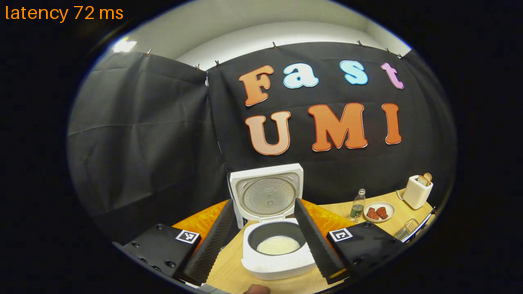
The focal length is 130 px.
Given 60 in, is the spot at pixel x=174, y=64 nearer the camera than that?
yes

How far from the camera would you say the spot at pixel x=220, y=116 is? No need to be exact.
Its depth is about 40 in.

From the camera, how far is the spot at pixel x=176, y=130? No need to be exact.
Estimated at 26 in.

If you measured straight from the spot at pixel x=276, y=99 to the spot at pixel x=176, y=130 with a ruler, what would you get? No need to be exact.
It comes to 27 in.

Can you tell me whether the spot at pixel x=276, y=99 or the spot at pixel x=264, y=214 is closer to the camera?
The closer one is the spot at pixel x=264, y=214.

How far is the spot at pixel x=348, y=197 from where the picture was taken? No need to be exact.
That's 27 in.

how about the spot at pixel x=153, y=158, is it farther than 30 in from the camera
no

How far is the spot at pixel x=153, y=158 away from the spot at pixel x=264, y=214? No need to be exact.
Straight line: 24 in.

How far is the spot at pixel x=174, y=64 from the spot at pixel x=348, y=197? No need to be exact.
About 67 in, straight-line.

